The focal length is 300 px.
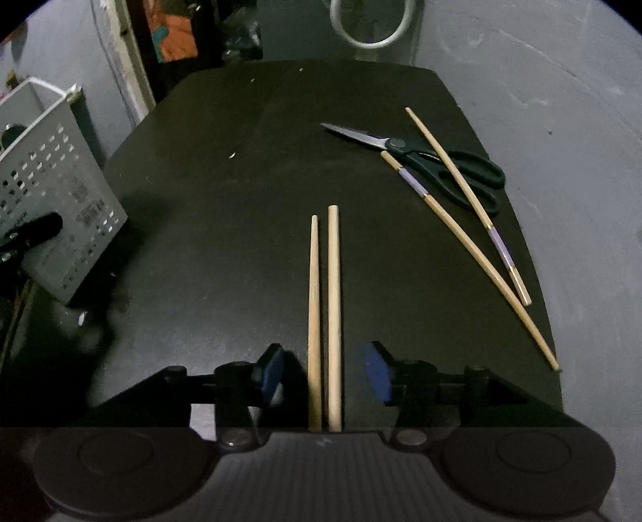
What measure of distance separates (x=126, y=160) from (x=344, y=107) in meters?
0.289

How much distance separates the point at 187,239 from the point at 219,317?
0.080 meters

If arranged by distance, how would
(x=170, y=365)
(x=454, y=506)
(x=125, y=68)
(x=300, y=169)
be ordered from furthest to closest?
(x=125, y=68), (x=300, y=169), (x=170, y=365), (x=454, y=506)

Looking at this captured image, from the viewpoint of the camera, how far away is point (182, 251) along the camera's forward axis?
0.708 feet

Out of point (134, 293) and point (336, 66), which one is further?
point (336, 66)

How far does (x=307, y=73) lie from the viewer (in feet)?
1.321

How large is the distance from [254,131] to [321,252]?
0.635 feet

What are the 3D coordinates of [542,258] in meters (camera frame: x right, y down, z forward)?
(0.174, -0.018, 0.193)

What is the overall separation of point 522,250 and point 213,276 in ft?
0.808

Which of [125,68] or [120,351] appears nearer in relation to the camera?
[120,351]

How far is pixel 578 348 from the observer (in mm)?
140

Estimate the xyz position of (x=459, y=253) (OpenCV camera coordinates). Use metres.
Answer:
(0.101, -0.021, 0.208)

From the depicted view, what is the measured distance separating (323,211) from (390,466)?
207 mm

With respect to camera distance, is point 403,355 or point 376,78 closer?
point 403,355

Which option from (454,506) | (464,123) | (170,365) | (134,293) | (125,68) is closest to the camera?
(454,506)

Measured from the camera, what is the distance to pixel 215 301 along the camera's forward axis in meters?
0.192

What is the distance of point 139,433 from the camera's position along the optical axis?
0.050 metres

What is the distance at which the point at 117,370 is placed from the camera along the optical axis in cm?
16.5

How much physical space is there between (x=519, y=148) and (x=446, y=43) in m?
0.305

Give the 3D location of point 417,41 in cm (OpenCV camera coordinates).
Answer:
(22.0, -57.7, 51.8)

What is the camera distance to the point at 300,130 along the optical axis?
299 millimetres

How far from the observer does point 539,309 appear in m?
0.182

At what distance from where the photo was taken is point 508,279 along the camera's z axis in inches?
7.71
